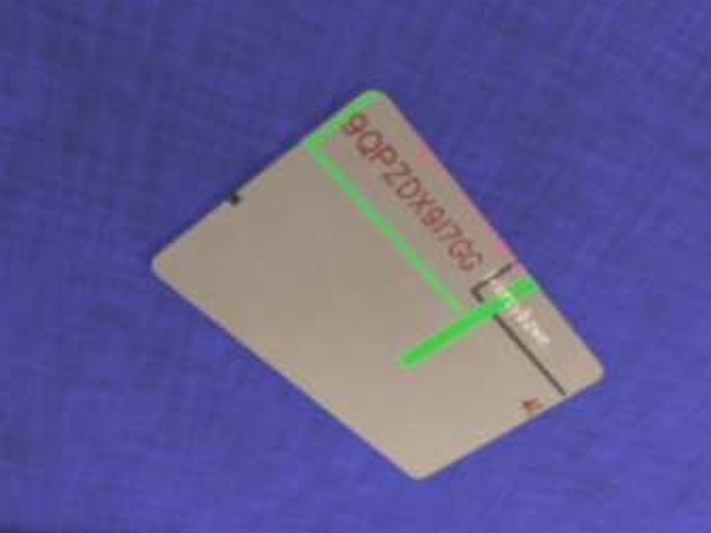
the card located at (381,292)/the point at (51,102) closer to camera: point at (51,102)
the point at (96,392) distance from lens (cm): 16.1
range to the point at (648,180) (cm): 14.0
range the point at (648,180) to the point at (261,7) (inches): 2.9
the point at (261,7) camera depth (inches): 4.7
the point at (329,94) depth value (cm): 12.8
